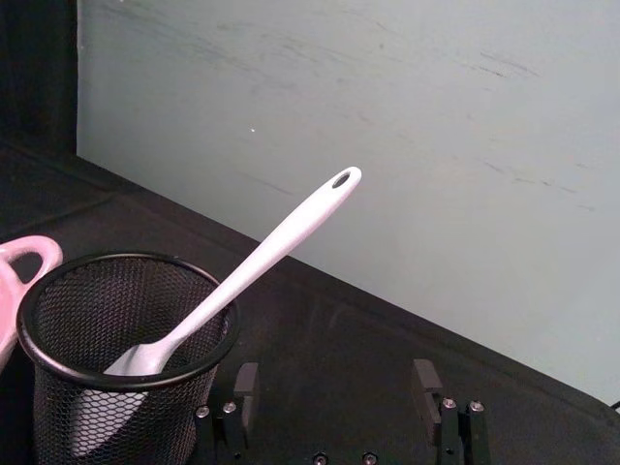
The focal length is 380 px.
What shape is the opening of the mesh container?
The opening of the mesh container is round.

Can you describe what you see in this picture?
A white utensil with a long handle leans in a black mesh container, with part of a pink object at the left edge, a grey panel behind, and my gripper's dark fingers at the bottom.

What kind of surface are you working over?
I'm working over a surface covered in black fabric.

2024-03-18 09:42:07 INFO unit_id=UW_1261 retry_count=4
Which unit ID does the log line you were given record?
The log line records the unit ID UW_1261.

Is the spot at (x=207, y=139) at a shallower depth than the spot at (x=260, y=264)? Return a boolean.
false

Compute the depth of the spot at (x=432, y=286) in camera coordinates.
~745 mm

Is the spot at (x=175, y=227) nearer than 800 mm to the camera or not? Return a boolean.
true

